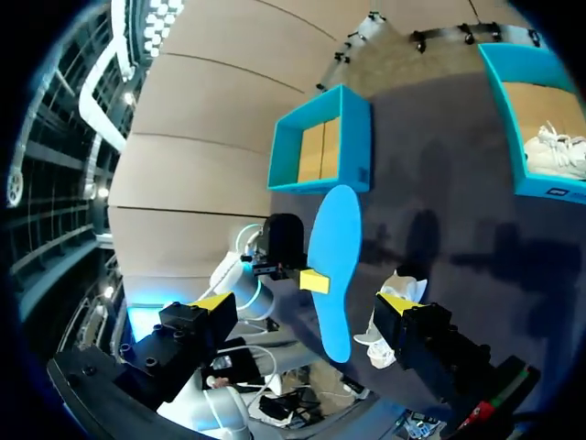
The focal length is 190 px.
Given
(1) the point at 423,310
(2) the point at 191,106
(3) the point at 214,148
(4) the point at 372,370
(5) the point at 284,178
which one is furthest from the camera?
(3) the point at 214,148

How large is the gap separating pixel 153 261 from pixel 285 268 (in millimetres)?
1775

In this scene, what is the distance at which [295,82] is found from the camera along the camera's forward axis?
5.406 feet

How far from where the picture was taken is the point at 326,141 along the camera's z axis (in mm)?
678

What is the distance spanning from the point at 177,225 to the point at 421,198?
1628 mm

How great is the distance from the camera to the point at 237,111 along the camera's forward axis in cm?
154.6

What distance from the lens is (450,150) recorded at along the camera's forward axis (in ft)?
1.114

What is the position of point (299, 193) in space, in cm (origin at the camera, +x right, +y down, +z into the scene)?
(-2.5, -13.3, 80.1)

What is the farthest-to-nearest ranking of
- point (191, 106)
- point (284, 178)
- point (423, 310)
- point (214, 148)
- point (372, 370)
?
1. point (214, 148)
2. point (191, 106)
3. point (284, 178)
4. point (372, 370)
5. point (423, 310)

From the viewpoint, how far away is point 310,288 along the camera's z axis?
0.802 ft

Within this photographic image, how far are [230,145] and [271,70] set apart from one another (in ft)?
2.938

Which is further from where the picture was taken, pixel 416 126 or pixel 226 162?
pixel 226 162

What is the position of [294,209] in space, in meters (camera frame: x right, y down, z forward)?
(-0.050, -0.069, 0.831)

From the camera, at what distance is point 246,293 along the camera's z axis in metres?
0.426

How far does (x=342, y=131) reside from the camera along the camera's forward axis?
44.2cm

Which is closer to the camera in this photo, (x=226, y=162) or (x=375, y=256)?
(x=375, y=256)

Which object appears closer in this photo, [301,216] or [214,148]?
[301,216]

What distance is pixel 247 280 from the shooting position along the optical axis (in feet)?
1.412

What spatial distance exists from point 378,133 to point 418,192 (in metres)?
0.223

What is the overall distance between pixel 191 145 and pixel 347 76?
1.738m

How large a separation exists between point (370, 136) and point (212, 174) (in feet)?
4.815

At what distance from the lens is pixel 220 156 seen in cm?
163.0

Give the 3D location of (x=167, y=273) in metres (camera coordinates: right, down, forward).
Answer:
(-1.382, 0.479, 1.515)
